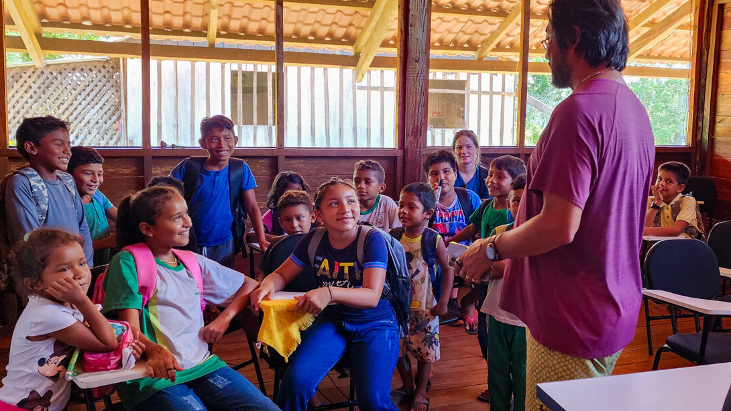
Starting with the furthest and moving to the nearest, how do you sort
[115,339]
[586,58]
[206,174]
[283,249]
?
1. [206,174]
2. [283,249]
3. [115,339]
4. [586,58]

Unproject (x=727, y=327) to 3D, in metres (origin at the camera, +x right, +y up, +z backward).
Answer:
(2.66, -0.89, -4.19)

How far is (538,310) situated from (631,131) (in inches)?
20.4

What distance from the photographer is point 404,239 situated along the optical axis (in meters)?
2.93

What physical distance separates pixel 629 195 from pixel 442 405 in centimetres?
188

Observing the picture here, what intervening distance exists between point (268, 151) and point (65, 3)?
1.95 m

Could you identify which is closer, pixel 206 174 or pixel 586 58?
pixel 586 58

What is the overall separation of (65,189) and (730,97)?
6.19m

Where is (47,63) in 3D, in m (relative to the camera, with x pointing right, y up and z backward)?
(-2.45, 1.10, -4.30)

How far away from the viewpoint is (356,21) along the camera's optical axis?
5.15 metres

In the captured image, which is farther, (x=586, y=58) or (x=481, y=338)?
(x=481, y=338)

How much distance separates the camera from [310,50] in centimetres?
500

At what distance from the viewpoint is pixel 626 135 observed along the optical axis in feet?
4.58

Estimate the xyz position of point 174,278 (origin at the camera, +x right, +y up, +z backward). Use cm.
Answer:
(-69, -26, -203)

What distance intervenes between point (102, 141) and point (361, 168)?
7.50 ft

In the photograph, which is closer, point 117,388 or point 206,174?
point 117,388

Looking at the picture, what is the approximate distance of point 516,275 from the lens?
5.33 ft

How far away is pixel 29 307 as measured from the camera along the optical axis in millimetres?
1819

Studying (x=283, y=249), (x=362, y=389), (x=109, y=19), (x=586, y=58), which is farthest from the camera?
(x=109, y=19)

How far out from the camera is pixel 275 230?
3788 millimetres

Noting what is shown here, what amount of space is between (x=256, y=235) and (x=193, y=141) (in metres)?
1.45

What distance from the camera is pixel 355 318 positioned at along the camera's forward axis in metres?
2.27

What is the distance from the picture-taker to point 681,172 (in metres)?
4.23
